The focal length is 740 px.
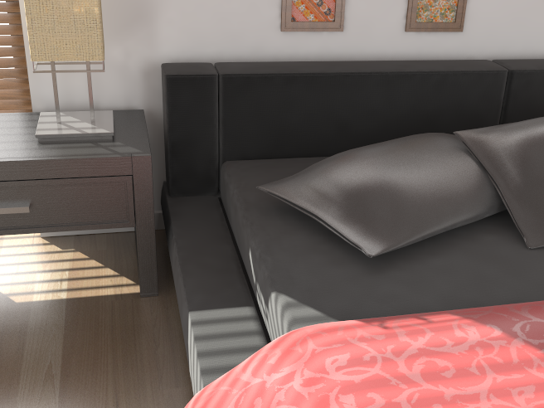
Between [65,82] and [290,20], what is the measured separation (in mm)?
704

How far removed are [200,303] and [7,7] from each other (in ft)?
4.18

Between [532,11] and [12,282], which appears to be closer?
[12,282]

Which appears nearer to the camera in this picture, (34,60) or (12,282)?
(34,60)

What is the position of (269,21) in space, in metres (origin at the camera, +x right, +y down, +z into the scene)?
(-0.01, -0.56, 2.29)

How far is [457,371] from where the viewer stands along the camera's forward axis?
4.09 feet

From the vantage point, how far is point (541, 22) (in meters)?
2.47

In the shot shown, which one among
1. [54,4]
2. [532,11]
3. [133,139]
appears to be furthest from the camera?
[532,11]

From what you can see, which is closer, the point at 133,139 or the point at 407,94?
the point at 133,139

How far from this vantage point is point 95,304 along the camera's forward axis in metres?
2.04

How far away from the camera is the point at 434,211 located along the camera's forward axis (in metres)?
1.74

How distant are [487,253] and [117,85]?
4.01 ft

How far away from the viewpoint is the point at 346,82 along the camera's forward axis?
222cm

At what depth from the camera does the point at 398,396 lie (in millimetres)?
1182

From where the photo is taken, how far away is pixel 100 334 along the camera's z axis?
191 cm

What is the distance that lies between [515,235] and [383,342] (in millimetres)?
662

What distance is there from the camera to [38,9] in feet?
6.11

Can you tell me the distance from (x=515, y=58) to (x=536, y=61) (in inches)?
4.8

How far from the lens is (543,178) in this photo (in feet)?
5.93

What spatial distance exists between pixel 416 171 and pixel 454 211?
14cm

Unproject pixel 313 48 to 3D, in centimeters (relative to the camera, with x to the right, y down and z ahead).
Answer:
(13, -49, 235)

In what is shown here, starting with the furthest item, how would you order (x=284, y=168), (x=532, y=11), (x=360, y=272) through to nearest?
(x=532, y=11) > (x=284, y=168) > (x=360, y=272)

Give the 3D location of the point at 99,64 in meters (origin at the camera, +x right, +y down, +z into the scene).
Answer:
(-0.51, -0.41, 2.24)
